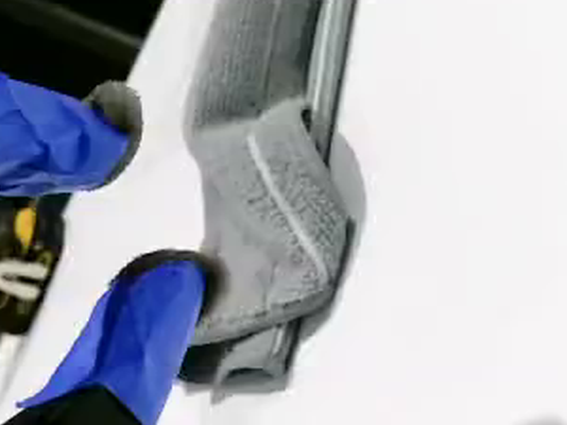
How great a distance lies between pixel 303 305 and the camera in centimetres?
26.3

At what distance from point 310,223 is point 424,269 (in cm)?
4.7

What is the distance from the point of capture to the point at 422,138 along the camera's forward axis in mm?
252

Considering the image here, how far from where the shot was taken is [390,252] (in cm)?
24.8

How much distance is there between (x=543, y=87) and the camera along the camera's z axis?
0.681 feet

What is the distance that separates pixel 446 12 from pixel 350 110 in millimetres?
54

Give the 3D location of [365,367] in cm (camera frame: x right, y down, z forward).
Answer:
(2.3, 4.3, 23.9)

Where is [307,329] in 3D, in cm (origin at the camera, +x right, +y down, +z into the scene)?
(0.8, 3.8, 28.0)

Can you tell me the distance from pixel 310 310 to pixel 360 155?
5.4cm

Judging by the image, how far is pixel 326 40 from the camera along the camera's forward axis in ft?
1.034

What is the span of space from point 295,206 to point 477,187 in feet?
0.218

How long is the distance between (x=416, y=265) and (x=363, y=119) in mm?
75

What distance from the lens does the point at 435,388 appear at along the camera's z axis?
0.207 metres

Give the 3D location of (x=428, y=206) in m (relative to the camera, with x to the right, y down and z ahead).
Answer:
(0.040, -0.002, 0.236)

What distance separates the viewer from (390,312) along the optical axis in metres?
0.237

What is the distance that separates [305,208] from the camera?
26.6 centimetres

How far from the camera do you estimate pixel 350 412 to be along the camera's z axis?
238 millimetres
